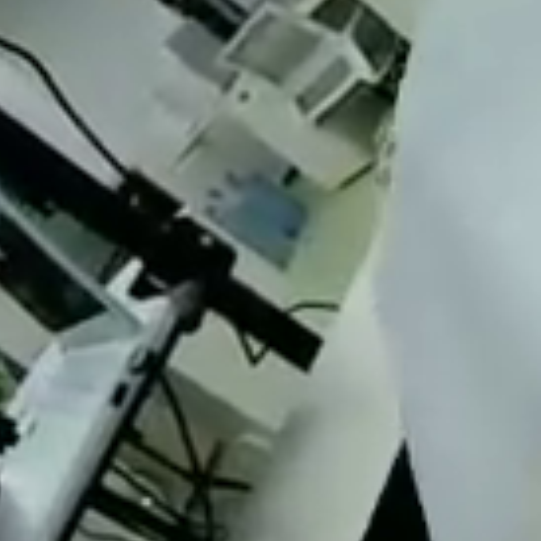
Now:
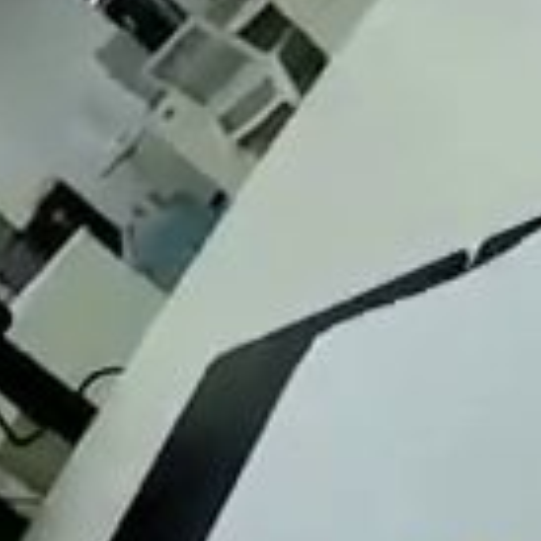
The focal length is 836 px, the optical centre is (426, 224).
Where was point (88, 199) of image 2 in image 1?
[164, 185]
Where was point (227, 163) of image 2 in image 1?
[303, 141]
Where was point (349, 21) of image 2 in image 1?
out of view
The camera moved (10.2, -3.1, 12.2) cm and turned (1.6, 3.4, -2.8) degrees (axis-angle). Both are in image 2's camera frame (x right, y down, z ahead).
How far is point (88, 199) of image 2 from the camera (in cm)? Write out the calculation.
Match in image 1: (164, 185)
Lens distortion: too large to triangulate
Depth: about 407.7 cm
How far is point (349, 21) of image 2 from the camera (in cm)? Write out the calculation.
Match in image 1: out of view, so can't triangulate
Depth: about 270.2 cm
